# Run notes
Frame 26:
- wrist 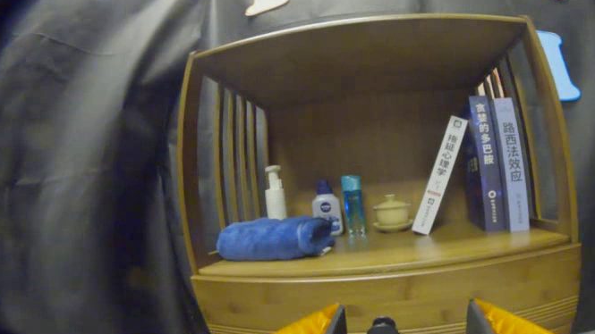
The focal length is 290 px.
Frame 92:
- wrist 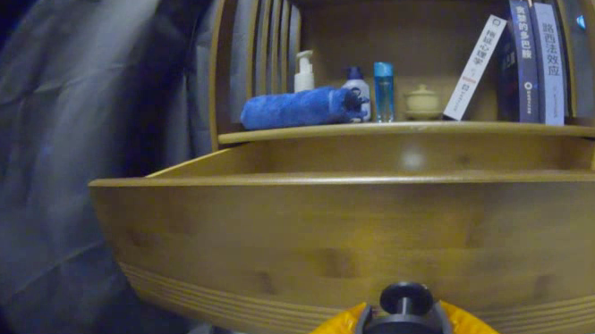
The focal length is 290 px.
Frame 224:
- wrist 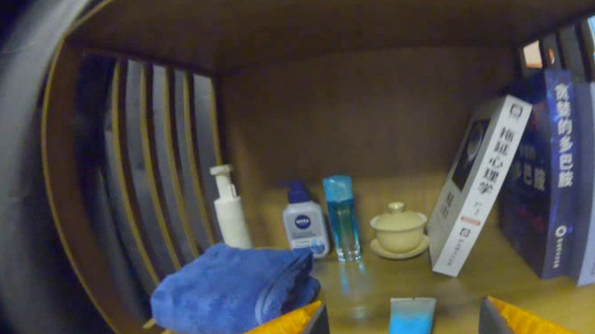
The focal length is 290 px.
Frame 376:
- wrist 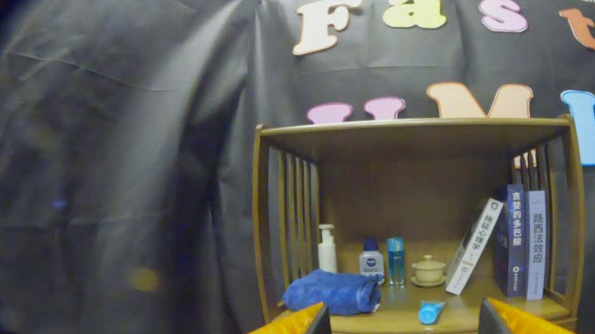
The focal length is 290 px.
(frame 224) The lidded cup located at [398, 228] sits three hundred fifty-four millimetres from the camera.
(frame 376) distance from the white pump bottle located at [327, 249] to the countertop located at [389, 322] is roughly two hundred eighty-nine millimetres
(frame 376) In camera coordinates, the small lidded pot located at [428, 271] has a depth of five hundred seventy-seven millimetres.
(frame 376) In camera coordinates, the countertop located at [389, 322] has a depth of four hundred thirteen millimetres.
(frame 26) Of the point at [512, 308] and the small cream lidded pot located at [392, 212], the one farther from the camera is the small cream lidded pot located at [392, 212].
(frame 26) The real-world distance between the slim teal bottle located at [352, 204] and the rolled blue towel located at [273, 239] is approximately two hundred thirty-five millimetres.
